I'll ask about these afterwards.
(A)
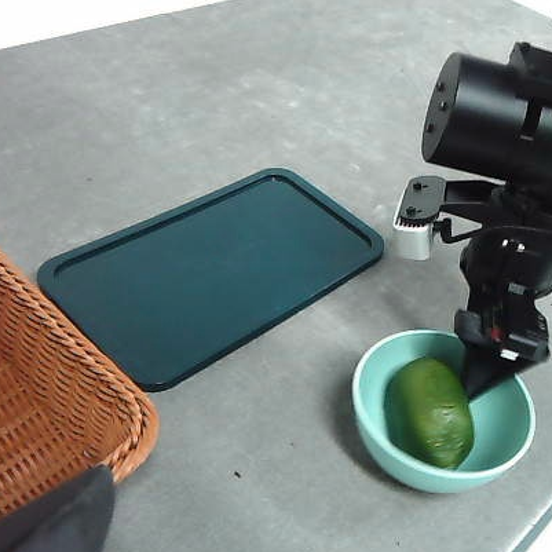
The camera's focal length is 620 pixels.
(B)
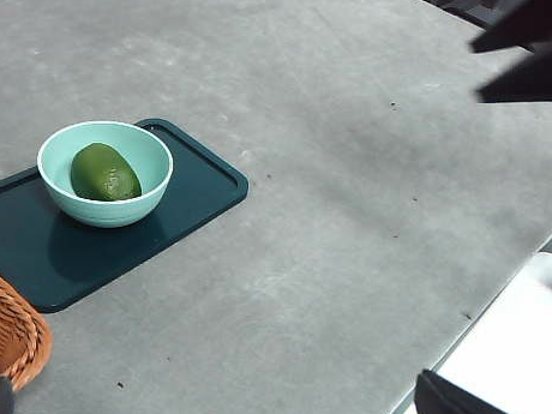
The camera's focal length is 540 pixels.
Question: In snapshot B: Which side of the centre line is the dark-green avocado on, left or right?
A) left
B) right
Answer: A) left

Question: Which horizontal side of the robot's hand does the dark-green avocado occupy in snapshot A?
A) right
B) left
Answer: A) right

